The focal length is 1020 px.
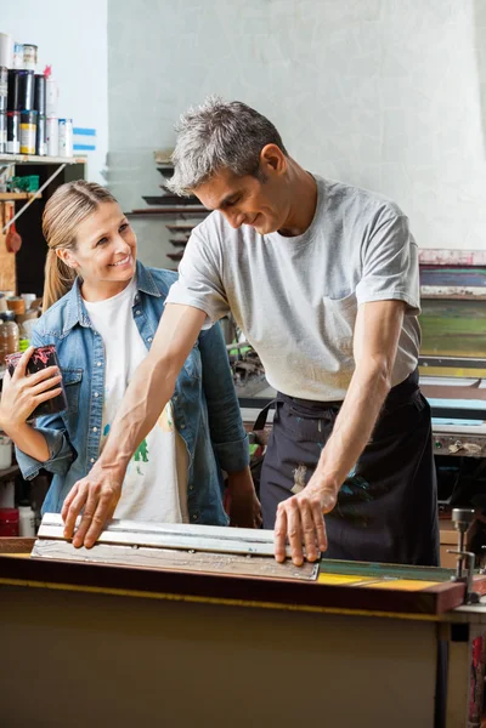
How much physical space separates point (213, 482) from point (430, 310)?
287 cm

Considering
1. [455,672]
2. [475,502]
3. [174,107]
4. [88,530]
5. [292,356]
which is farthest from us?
[174,107]

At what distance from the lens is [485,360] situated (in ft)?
16.0

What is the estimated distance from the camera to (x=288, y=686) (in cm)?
145

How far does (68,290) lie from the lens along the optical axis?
2.61 meters

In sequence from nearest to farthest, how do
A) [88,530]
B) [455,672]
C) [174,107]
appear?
1. [455,672]
2. [88,530]
3. [174,107]

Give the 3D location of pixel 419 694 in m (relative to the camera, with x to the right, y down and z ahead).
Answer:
(0.24, 0.45, 1.40)

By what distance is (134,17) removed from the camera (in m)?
5.34

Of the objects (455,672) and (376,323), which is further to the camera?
(376,323)

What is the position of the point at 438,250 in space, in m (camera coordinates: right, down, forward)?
(0.98, -0.57, 5.14)

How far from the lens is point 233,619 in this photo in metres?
1.47

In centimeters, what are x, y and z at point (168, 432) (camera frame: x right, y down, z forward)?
(-17, 15, 229)

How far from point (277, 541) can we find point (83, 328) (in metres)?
0.97

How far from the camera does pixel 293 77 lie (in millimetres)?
5223

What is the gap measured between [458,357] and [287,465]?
9.04ft

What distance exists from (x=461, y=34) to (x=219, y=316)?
134 inches

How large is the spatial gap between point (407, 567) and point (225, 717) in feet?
1.17

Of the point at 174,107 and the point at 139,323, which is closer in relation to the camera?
the point at 139,323

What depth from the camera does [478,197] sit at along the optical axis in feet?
16.8

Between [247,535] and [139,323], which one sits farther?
[139,323]

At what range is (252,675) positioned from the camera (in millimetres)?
1459

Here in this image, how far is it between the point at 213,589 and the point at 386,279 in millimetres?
730

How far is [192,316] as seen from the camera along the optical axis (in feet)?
6.89
